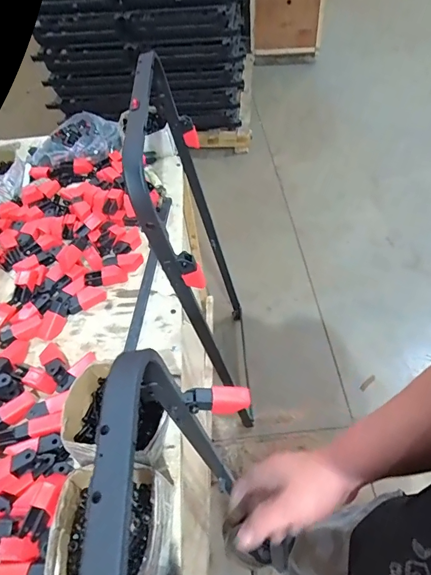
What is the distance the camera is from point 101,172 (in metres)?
1.138

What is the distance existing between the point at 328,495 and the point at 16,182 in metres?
1.157

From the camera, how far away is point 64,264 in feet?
2.952

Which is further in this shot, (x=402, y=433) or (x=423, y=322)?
(x=423, y=322)

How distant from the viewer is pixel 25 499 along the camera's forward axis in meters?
0.579

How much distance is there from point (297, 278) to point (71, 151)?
1233mm

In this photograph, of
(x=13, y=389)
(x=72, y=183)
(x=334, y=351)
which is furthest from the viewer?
(x=334, y=351)

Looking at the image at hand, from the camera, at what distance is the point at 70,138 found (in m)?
1.300

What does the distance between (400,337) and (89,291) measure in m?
1.479

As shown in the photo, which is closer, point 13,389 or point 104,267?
point 13,389

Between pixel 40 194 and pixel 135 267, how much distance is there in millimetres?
425

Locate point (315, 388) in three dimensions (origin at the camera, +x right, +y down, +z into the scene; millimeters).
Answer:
(383, 385, 1514)

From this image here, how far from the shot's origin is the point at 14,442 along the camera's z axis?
64.1cm

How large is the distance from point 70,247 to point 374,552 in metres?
0.792

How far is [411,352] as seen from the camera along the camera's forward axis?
161.6 centimetres

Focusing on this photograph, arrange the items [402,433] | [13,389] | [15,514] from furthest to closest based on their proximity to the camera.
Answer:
[13,389]
[15,514]
[402,433]

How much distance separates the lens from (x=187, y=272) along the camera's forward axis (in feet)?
2.412

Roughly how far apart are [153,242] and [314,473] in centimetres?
44.2

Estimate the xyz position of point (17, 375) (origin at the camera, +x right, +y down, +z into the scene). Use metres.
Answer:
(-0.366, 0.163, 0.739)

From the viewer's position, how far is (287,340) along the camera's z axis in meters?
1.683

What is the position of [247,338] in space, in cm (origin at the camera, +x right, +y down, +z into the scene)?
(12.9, 20.6, 162.2)

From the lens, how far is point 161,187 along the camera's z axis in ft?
3.703

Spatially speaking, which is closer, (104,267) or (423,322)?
(104,267)
